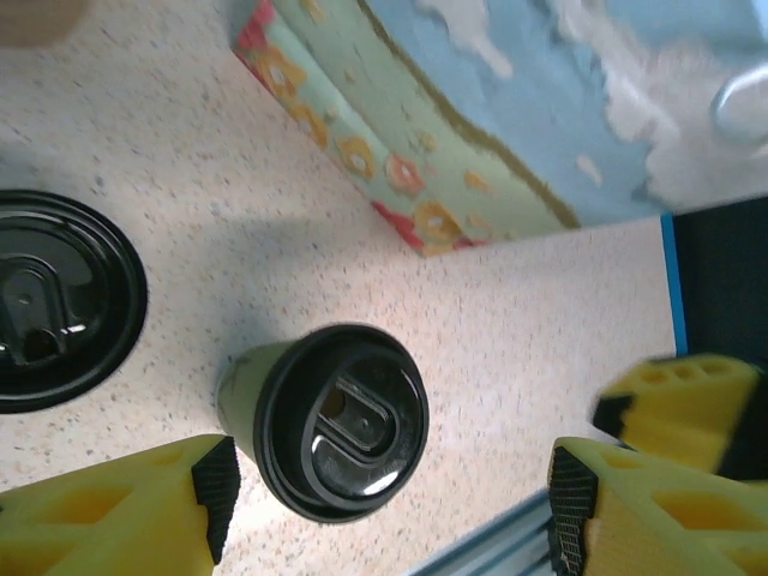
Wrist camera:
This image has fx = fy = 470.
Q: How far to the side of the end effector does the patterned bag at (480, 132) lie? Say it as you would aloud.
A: five centimetres right
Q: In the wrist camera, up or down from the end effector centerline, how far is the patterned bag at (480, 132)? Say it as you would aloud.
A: three centimetres up
